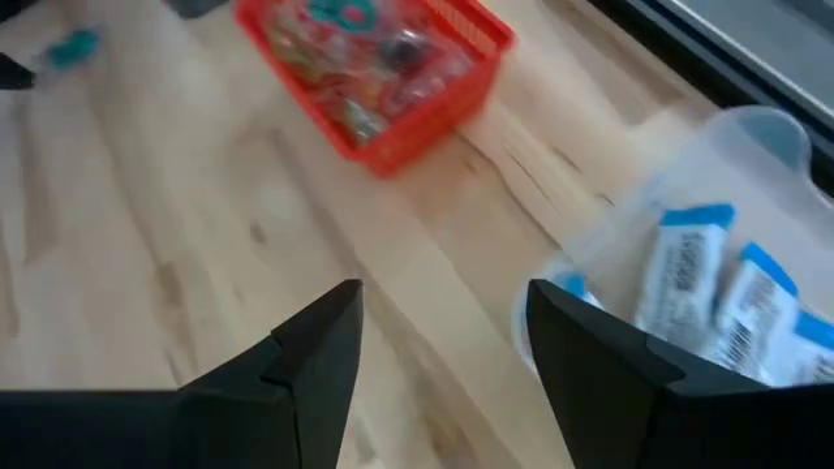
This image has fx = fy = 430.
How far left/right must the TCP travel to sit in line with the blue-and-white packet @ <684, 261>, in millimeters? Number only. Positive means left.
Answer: -118
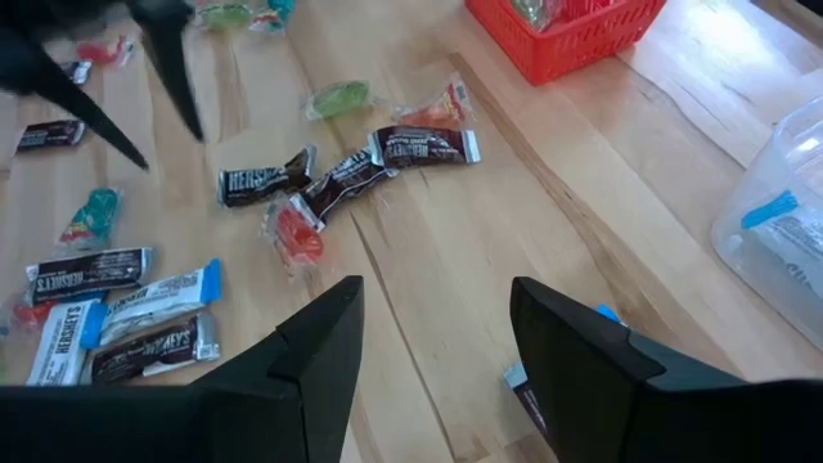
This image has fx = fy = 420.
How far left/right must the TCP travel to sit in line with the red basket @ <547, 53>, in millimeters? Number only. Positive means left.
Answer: -78
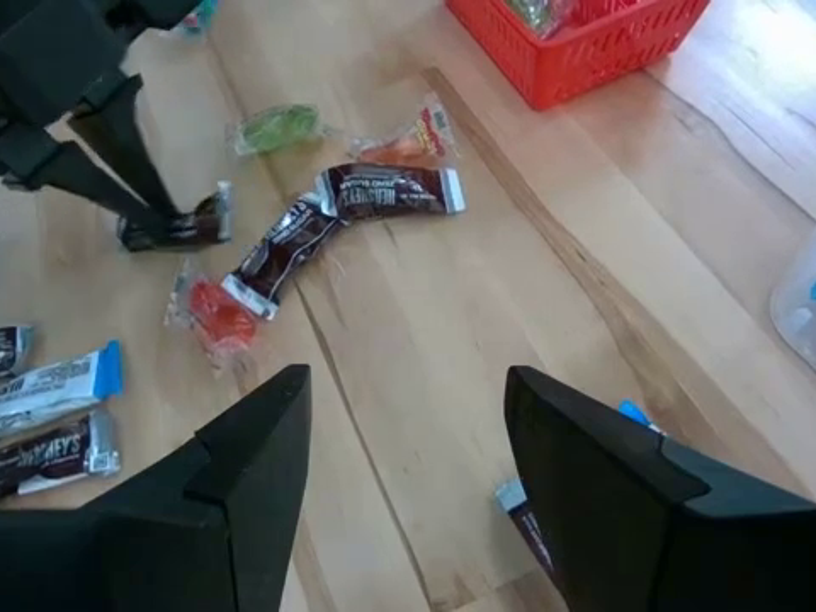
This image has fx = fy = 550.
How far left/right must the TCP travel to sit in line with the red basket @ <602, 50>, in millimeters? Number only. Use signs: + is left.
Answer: -103
